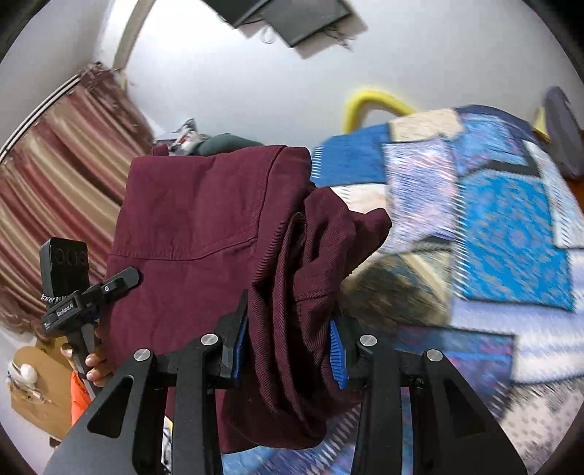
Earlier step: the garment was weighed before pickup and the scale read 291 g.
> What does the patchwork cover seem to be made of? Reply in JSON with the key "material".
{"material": "fabric"}
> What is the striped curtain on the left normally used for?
Blocking light and giving privacy
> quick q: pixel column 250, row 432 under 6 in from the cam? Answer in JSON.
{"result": true}
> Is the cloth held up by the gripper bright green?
No, it's dark maroon.
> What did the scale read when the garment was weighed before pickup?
291 g
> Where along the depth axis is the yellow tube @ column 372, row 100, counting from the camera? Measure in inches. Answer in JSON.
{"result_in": 37.7}
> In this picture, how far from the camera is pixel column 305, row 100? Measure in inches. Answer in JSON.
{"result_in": 44.2}
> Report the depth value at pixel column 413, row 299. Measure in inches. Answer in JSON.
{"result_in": 11.0}
